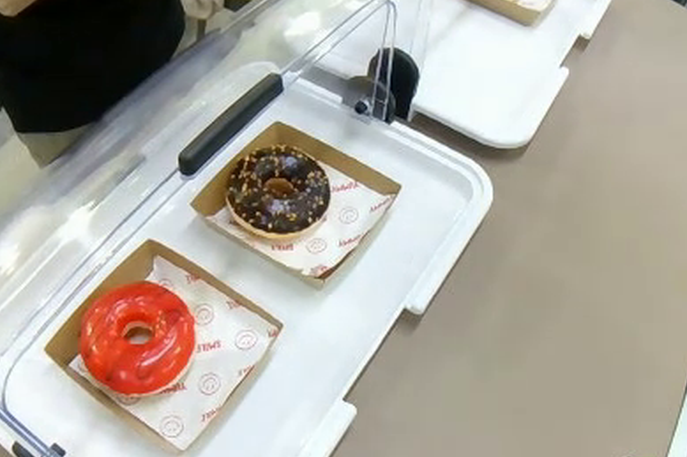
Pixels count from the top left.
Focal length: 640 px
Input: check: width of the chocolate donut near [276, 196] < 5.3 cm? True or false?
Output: false
